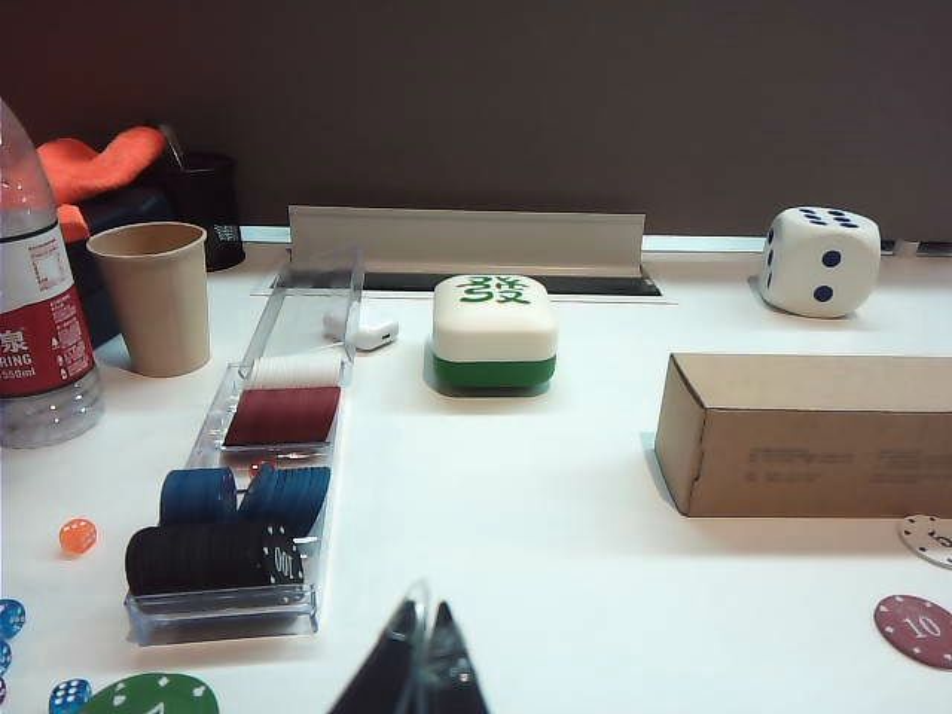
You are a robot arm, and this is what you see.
On which side, left or right, of the fingers is the white chip at pixel x=930, y=540? Reply in plain English.
Right for the white chip at pixel x=930, y=540.
To aim at the red chip at pixel x=915, y=629, where should the TCP go, across and up or down in mm? Reply in plain English.
197 millimeters to the right and 171 millimeters down.
What is the remaining forward travel for the fingers to reach the paper cup at pixel x=153, y=295 in mm? Reply in plain English.
The paper cup at pixel x=153, y=295: 348 millimeters.
How far apart are the fingertips and the white-and-green case at pixel x=494, y=332 in mm? Reply in plain English.
Around 357 millimeters, I'd say.
Which way to the bottle at pixel x=37, y=298 from the tool tip, left or right? Reply in plain English.
Left, judging by the image.
In the direction the fingers point, how far is the box at pixel x=811, y=432 ahead of the jaws in mm? Reply in plain English.
219 millimeters in the pointing direction.
left or right to line up w/ the box at pixel x=811, y=432? Reply in plain English.
Should be right.
On which side, left or right, of the fingers is the paper cup at pixel x=153, y=295? Reply in plain English.
Left, as far as I can tell.
